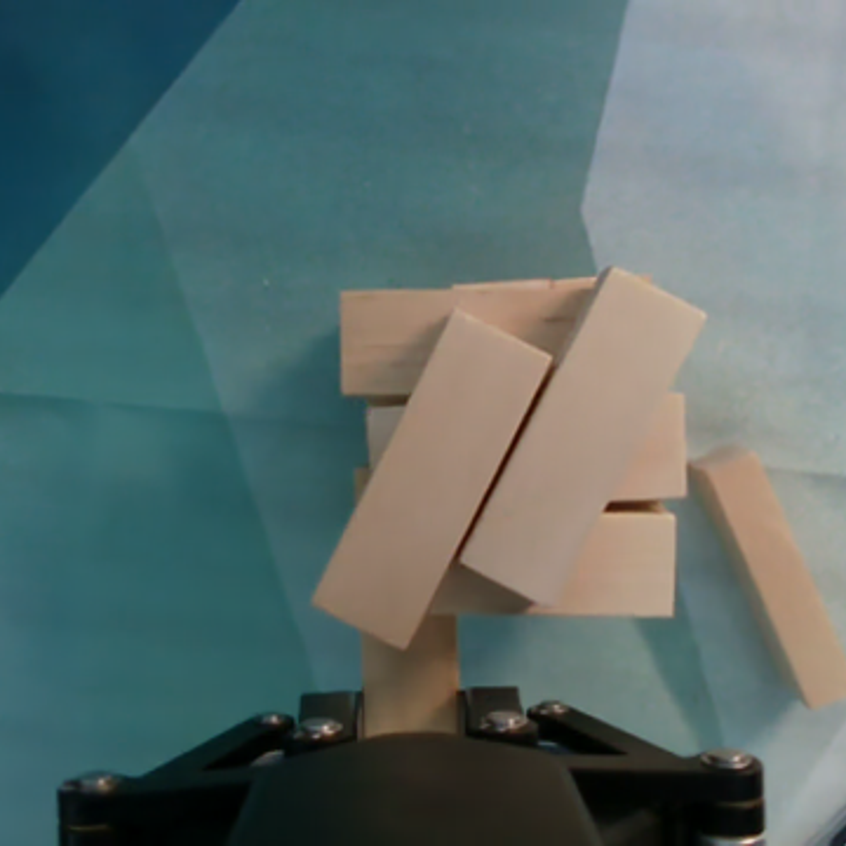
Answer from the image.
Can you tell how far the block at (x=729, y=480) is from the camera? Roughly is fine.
About 12 in
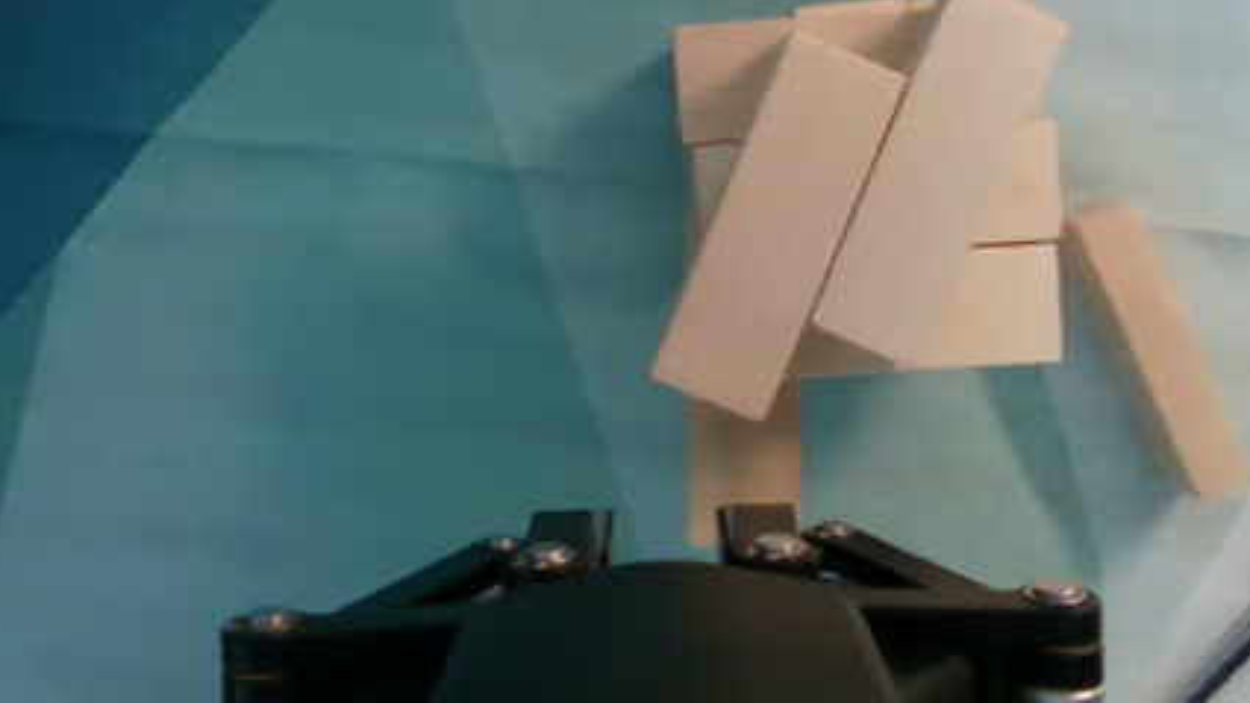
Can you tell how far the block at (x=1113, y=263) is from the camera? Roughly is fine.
About 13 in
